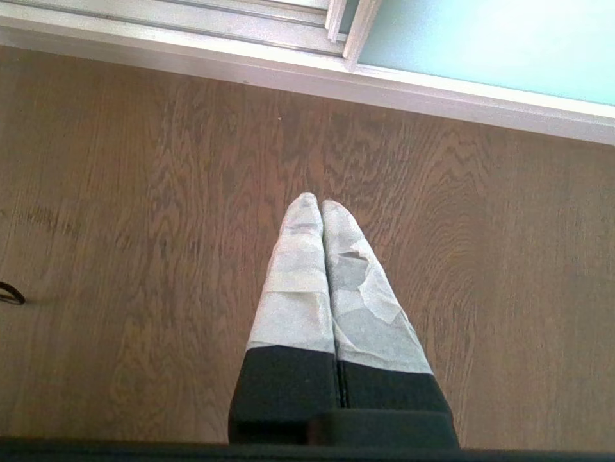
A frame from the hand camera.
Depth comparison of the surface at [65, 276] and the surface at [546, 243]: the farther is the surface at [546, 243].
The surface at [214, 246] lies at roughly 61.2 cm from the camera.
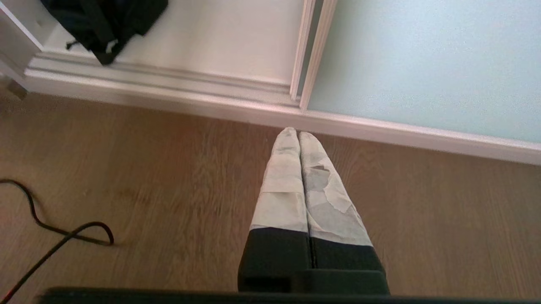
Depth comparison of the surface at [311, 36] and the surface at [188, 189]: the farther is the surface at [188, 189].
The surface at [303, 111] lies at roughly 73.4 cm from the camera.
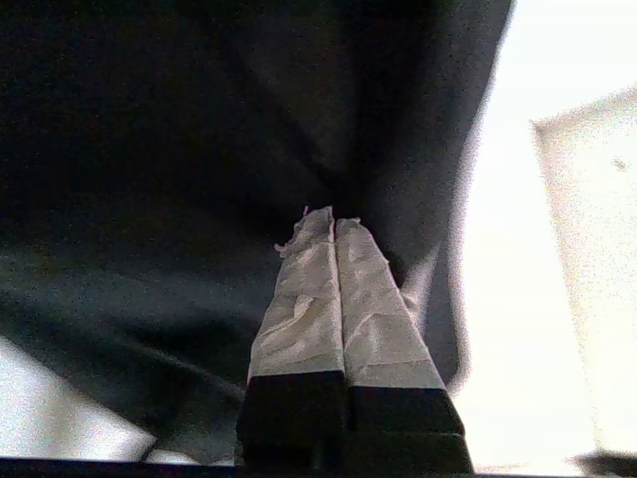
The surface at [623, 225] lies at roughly 63.1 cm from the camera.
